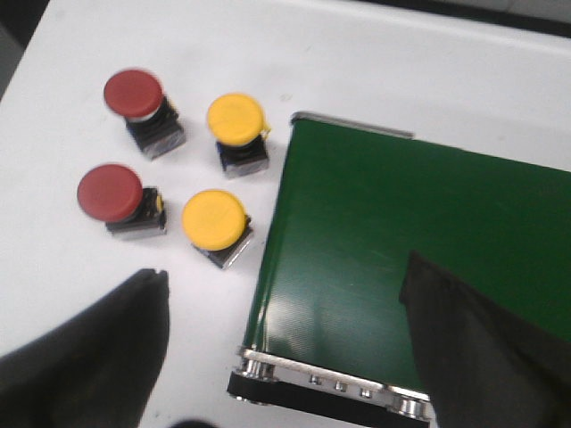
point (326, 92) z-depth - 37.8 centimetres
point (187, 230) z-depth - 26.2 centimetres
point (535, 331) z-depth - 8.0 centimetres
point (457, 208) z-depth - 27.5 centimetres
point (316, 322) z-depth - 25.1 centimetres
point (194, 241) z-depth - 26.1 centimetres
